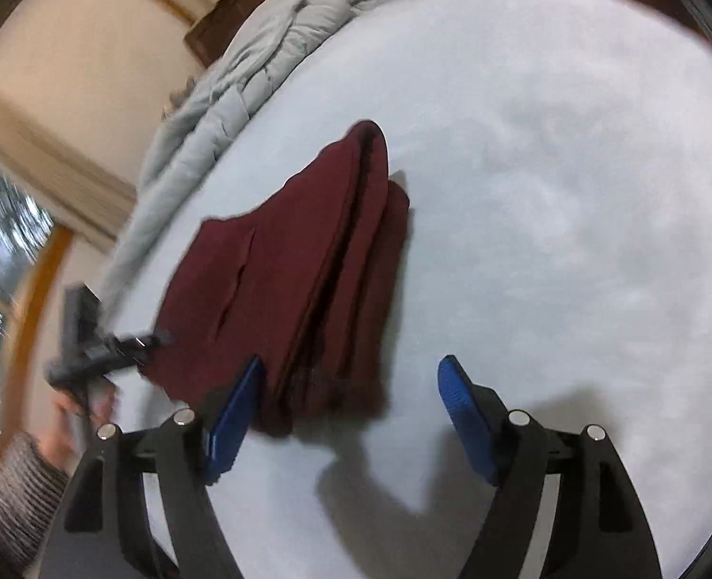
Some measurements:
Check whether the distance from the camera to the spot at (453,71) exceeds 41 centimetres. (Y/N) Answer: N
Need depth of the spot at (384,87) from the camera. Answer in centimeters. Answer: 35.7
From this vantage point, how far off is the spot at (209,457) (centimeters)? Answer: 6.2
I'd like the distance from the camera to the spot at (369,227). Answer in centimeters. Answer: 16.7
